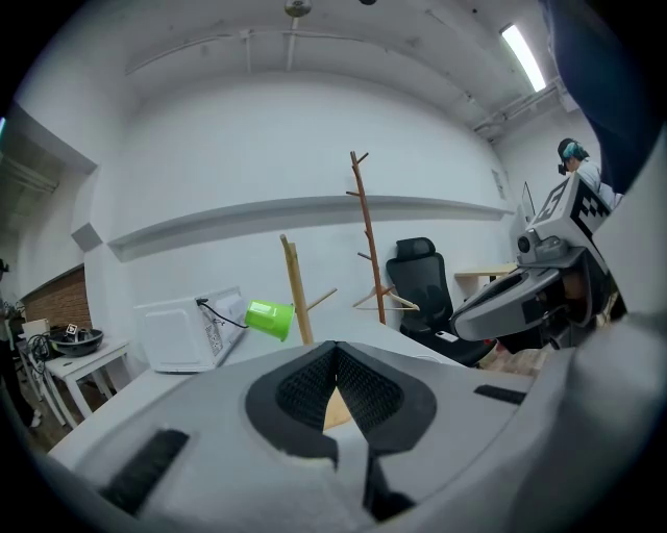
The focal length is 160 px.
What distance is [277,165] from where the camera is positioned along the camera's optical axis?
921 millimetres

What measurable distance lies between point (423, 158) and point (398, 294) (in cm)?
135.6

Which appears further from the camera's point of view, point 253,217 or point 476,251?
point 476,251

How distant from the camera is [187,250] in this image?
0.869 metres

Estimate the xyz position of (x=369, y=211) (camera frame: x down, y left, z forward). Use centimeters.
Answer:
(-43.2, -30.8, 121.9)

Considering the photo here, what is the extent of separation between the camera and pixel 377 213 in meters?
1.236

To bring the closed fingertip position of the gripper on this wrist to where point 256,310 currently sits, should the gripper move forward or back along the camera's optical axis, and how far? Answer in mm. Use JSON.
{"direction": "forward", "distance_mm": 134}

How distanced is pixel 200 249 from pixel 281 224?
0.602 m

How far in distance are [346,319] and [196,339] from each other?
25.29 inches

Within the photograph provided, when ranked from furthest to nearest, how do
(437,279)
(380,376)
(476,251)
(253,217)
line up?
(476,251), (437,279), (253,217), (380,376)

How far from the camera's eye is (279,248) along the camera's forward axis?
1040 millimetres

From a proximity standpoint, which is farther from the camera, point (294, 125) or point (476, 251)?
point (476, 251)

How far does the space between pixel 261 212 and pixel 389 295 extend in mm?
1004

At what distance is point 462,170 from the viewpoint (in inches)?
56.80

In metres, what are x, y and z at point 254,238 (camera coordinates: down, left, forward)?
(-0.177, 0.520, 0.999)

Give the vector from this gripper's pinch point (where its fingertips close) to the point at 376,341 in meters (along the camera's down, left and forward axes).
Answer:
(0.213, -0.148, 0.388)

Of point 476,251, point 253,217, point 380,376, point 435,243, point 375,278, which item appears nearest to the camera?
point 380,376

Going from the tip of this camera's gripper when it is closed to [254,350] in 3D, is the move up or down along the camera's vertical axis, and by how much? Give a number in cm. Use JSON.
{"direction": "down", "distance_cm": 29.1}

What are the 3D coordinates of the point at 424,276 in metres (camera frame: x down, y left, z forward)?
(0.093, -0.756, 1.166)

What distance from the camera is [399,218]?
129.1cm

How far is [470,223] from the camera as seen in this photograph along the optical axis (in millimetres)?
1581

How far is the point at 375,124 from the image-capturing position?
1141 millimetres

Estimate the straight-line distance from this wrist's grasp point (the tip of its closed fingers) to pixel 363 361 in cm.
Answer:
3.5

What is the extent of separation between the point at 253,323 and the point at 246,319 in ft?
0.047

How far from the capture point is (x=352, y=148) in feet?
3.488

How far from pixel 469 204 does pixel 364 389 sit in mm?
2293
